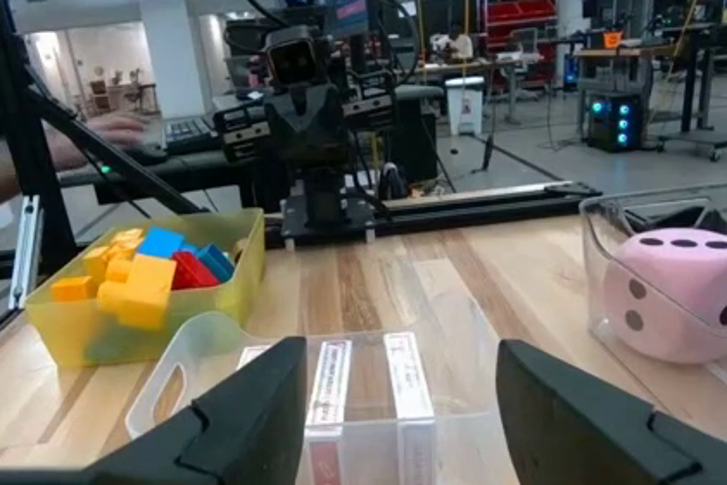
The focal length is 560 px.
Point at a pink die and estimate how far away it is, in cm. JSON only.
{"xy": [693, 263], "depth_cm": 38.5}
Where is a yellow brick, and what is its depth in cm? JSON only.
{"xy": [71, 287], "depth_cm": 51.7}
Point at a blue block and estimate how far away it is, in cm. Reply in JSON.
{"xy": [156, 239], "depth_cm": 59.5}
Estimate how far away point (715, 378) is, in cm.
39.7
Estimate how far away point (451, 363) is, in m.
0.451
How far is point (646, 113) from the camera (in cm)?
491.5
